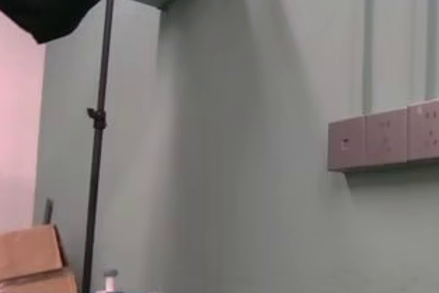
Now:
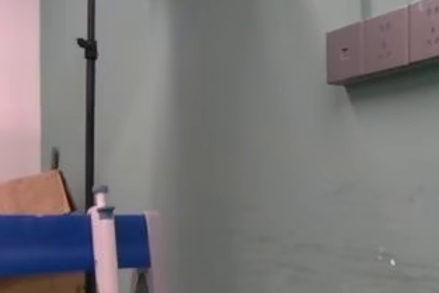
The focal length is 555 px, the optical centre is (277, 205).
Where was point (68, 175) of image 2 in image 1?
[62, 231]
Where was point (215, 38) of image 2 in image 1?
[219, 112]
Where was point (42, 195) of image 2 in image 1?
[36, 250]
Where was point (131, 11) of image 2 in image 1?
[136, 77]
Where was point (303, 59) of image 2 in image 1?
[305, 143]
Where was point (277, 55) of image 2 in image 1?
[279, 135]
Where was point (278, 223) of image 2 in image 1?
out of view
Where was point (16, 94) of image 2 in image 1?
[14, 143]
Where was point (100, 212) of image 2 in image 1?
out of view
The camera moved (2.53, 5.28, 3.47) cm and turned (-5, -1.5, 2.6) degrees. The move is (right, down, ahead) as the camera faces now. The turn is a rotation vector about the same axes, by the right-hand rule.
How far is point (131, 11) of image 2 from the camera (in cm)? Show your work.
In image 1: (136, 77)
Lens distortion: small
Corrected for the turn = (136, 77) rotated by (5, 1.5, -2.6) degrees = (141, 32)
Shift in y = 32 - 11 = 21 px
Pixels from centre = 32 - 205 = -173 px
Depth = (focal length * move down - pixels from centre * move ahead) / shift = (555 * 5.28 - (-173) * 3.47) / 21 = (2930.4 - (-600.31)) / 21 = 3530.71 / 21 = 168.1 cm
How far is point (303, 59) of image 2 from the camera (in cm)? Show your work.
In image 1: (305, 143)
Lens distortion: small
Corrected for the turn = (305, 143) rotated by (5, 1.5, -2.6) degrees = (316, 92)
Shift in y = 92 - 59 = 33 px
Pixels from centre = 92 - 205 = -113 px
Depth = (focal length * move down - pixels from centre * move ahead) / shift = (555 * 5.28 - (-113) * 3.47) / 33 = (2930.4 - (-392.11)) / 33 = 3322.51 / 33 = 100.7 cm
